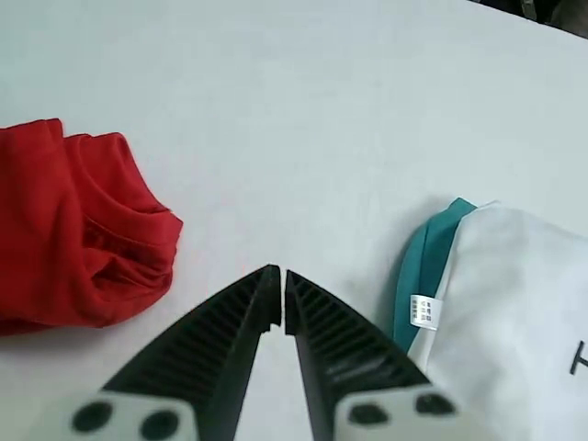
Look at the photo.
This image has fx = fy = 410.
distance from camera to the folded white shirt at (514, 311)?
19.4 centimeters
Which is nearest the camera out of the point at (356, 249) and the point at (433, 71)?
the point at (356, 249)
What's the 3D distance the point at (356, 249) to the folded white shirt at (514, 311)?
8.8 centimeters
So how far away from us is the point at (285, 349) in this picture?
21.3 centimeters
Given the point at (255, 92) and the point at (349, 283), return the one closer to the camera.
the point at (349, 283)
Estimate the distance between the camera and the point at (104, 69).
25.4 centimeters
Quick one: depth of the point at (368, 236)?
25.1 centimeters
